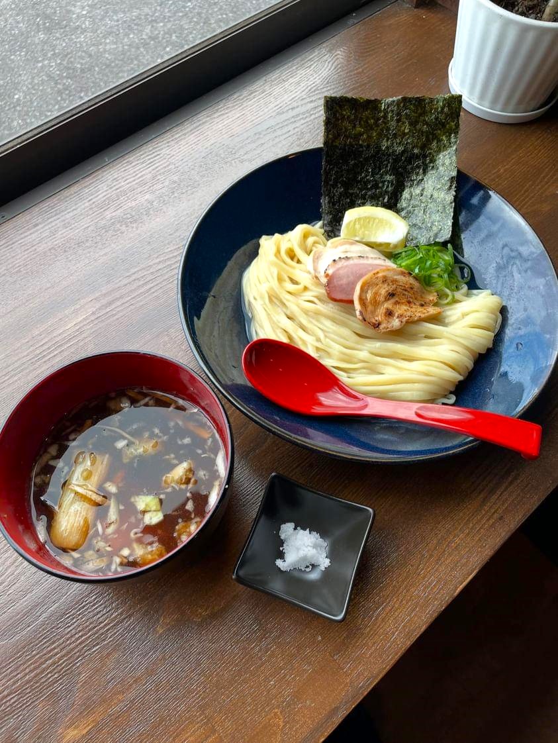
Quick one: is the white leek piece at column 79, row 500 under 5 centimeters wide?
A. Yes B. No
Answer: A
Width across the black square dish at column 313, row 517, please.
A. 2.1 centimeters B. 4.1 centimeters C. 8.0 centimeters
Answer: C
What's the span of the white leek piece at column 79, row 500 along its longest direction?
A. 10.6 centimeters B. 5.4 centimeters
Answer: B
Depth to the white leek piece at column 79, row 500, please.
A. 414.7 centimeters B. 199.0 centimeters C. 95.5 centimeters D. 45.8 centimeters
Answer: D
I'd like the distance from the camera to the black square dish at column 313, row 517.
A. 46.9 centimeters B. 12.0 centimeters C. 18.9 centimeters D. 29.7 centimeters
Answer: A
